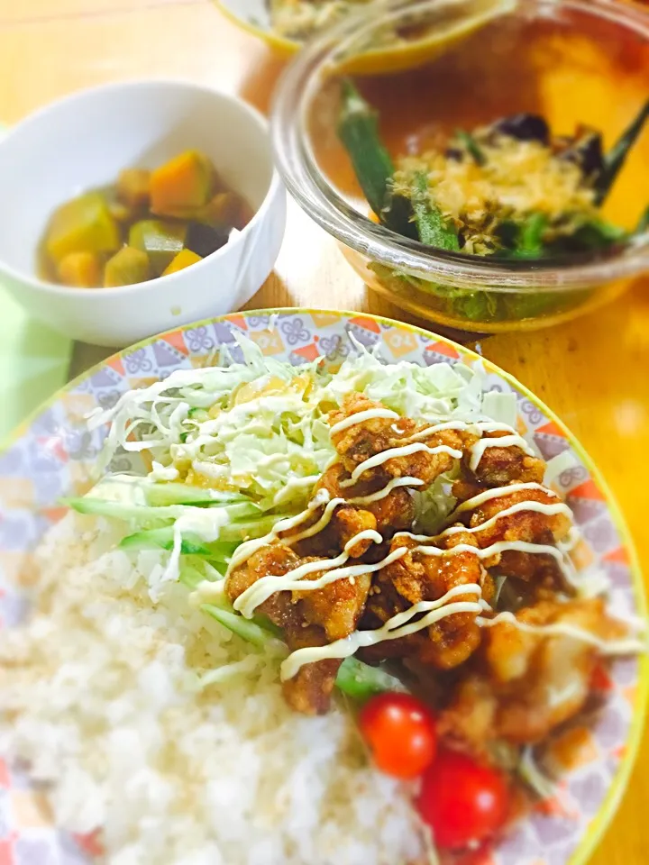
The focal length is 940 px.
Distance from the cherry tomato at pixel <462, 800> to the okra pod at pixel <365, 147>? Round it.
26 cm
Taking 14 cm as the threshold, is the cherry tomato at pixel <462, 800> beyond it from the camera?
yes
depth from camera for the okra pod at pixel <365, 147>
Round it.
39 cm
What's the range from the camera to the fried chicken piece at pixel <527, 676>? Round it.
26 cm
